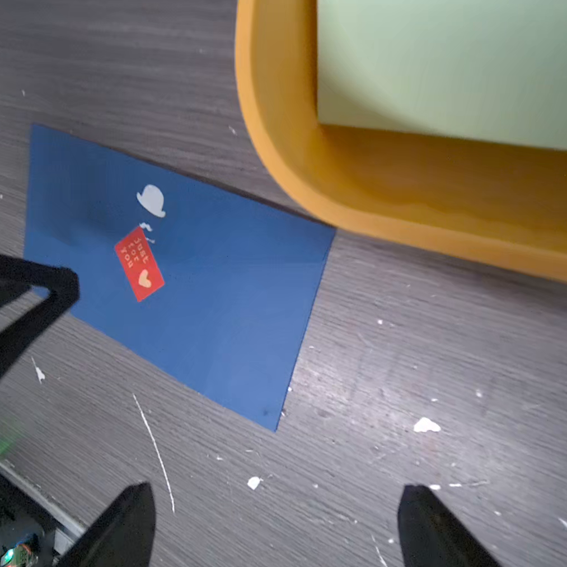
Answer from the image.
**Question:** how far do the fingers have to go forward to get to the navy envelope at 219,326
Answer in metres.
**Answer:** 0.123 m.

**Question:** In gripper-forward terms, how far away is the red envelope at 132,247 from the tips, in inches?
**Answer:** 6.2 in.

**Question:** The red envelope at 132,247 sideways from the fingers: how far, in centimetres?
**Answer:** Left by 9.9 cm.

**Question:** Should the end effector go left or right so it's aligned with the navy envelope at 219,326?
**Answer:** Left.

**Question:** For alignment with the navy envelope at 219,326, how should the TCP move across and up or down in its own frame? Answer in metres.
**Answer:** Left by 0.042 m and down by 0.028 m.

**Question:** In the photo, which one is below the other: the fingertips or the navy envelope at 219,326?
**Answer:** The fingertips.

